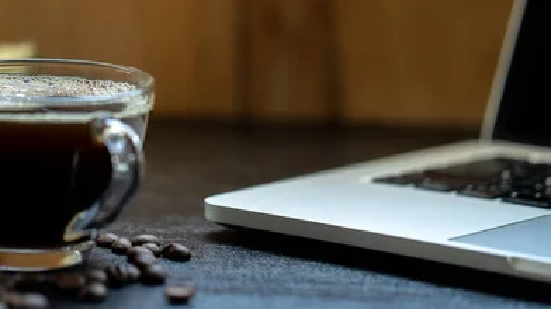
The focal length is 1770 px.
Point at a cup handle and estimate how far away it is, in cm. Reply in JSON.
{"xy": [121, 167], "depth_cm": 61.7}
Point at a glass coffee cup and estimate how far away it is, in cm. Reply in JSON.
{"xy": [30, 152], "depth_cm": 62.0}
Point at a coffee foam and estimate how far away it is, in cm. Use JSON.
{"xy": [26, 96], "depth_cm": 64.1}
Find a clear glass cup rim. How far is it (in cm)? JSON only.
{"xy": [42, 100], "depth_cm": 62.0}
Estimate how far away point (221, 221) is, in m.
0.702
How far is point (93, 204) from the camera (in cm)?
63.5
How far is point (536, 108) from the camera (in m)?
0.803
